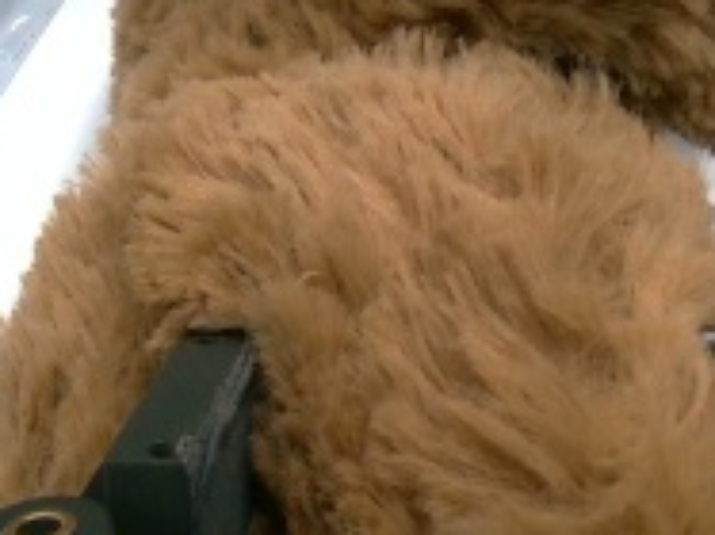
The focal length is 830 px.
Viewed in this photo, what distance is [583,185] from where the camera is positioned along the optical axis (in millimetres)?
102

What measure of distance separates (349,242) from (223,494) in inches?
1.29

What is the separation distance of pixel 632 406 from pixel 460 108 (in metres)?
0.053

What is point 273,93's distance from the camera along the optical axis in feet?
0.428

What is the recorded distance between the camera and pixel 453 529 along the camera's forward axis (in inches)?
3.00

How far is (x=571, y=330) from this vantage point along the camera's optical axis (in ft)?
0.285

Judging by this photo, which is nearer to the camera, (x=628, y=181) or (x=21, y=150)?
(x=628, y=181)

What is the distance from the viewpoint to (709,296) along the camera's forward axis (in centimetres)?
9.5

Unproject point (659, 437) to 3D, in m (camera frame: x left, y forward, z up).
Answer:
(-0.029, 0.078, -0.016)

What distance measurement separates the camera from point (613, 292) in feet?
0.298

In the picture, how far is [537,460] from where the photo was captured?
0.078m

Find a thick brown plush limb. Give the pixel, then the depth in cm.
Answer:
[472,441], 8.0 cm

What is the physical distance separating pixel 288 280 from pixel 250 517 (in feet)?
0.089

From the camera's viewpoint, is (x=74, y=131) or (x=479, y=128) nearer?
(x=479, y=128)

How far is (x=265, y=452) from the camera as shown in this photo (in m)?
0.089

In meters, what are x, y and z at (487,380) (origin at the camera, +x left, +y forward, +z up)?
(-0.013, 0.084, -0.012)

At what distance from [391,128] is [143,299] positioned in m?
0.040
